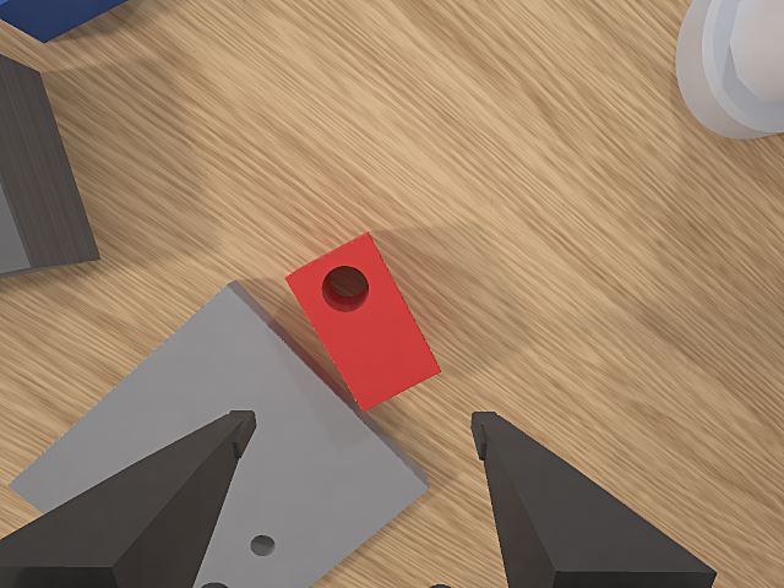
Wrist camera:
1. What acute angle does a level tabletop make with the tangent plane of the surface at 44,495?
0 deg
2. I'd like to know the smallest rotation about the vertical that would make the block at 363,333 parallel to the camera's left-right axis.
62 deg
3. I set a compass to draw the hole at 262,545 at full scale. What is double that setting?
1.4 cm
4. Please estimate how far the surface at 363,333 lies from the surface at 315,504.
11.4 cm
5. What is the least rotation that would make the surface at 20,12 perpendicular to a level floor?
0 deg
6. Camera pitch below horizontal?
79 deg
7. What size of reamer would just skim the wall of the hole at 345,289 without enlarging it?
2.1 cm
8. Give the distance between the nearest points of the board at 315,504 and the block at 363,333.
1.2 cm
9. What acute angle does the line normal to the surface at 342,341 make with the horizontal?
90 deg
